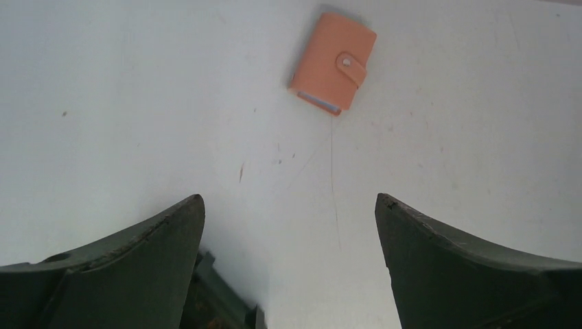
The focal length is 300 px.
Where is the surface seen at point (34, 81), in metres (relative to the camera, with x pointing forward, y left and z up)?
(0.339, 0.299, 0.098)

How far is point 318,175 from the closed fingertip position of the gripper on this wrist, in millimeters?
226

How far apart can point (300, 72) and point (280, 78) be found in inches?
1.20

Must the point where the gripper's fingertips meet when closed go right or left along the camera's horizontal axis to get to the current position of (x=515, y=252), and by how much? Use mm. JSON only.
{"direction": "right", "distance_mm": 60}

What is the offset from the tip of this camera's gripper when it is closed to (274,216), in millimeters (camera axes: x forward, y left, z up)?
(217, 20, -45)

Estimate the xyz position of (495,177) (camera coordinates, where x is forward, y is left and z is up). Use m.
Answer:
(0.398, -0.277, -0.016)

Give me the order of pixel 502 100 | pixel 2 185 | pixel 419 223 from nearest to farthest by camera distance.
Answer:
pixel 419 223
pixel 2 185
pixel 502 100

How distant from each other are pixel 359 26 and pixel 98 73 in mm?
319

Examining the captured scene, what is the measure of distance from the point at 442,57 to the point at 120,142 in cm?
42.4

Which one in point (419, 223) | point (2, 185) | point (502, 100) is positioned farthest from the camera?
point (502, 100)

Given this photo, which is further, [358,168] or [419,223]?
[358,168]

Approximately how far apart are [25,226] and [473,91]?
1.903 ft

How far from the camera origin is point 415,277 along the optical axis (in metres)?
0.101

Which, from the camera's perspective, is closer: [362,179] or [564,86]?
[362,179]

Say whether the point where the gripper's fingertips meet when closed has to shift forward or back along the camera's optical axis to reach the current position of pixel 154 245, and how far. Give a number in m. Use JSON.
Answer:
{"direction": "back", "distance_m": 0.055}

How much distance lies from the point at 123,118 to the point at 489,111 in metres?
0.471

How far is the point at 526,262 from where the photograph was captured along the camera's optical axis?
0.212 ft

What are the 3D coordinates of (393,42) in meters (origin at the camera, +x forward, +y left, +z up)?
(0.385, -0.133, 0.162)

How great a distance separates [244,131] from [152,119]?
0.365 feet

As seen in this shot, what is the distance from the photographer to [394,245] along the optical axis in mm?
121

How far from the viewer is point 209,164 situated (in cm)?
35.9

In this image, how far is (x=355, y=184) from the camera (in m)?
0.377

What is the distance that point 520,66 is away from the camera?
0.403m

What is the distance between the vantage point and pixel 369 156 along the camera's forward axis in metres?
0.380

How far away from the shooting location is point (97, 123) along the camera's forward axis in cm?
34.6

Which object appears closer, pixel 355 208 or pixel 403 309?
pixel 403 309

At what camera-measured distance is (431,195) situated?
38.8 cm
